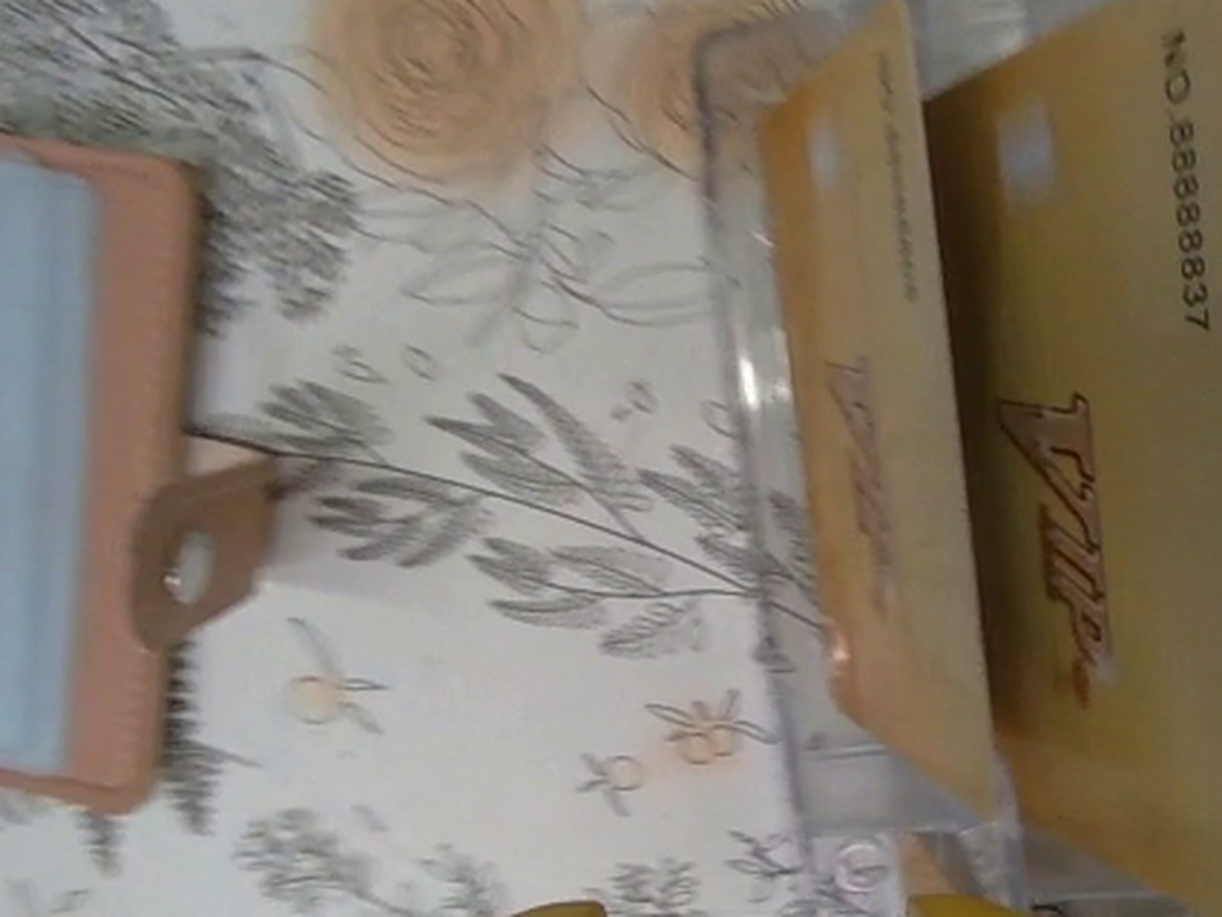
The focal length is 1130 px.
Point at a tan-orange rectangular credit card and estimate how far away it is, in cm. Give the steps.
Pixel: (841, 150)
Edge pixels: (831, 54), (921, 767)
Span in pixels = √((921 − 831)² + (767 − 54)²) = 719 px
Real span ≈ 8.3 cm
Distance from the camera = focal length × real span ÷ span in pixels = 1130 × 8.3 ÷ 719 = 13.0 cm
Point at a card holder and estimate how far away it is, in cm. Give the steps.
Pixel: (99, 498)
Edge pixels: (44, 142), (44, 794)
Span in pixels = 794 − 142 = 652 px
Real span ≈ 10.8 cm
Distance from the camera = focal length × real span ÷ span in pixels = 1130 × 10.8 ÷ 652 = 18.7 cm
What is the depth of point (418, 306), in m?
0.171
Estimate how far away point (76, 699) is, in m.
0.187
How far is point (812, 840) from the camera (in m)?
0.176
